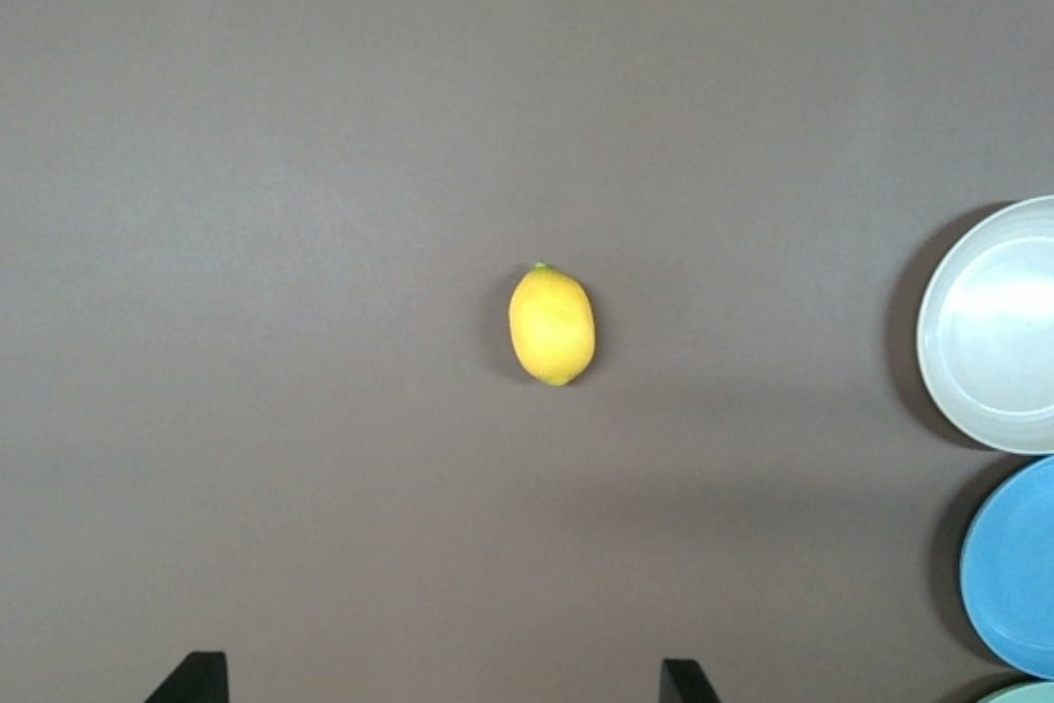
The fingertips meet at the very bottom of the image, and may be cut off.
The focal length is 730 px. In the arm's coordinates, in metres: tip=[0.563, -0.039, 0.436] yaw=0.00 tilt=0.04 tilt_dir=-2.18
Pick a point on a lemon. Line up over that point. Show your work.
Lemon: at (550, 305)
Where the gripper would land: (492, 428)
Offset right in the image ≈ 0.046 m
Offset up in the image ≈ 0.097 m
Image right, in the arm's axes = (cos(yaw), sin(yaw)) = (cos(0.00), sin(0.00)) = (1.000, 0.000)
Image up, in the arm's axes = (-sin(yaw), cos(yaw)) = (0.000, 1.000)
Move = offset right · image right + offset up · image up = 0.046 · (1.000, 0.000) + 0.097 · (0.000, 1.000) = (0.046, 0.097) m
Target = tip + move = (0.563, -0.039) + (0.046, 0.097) = (0.609, 0.058) m
Length of the move = √(0.046² + 0.097²) = 0.107 m
Lined up to begin with (within 0.02 m)? 0.107 ≥ 0.02, so no
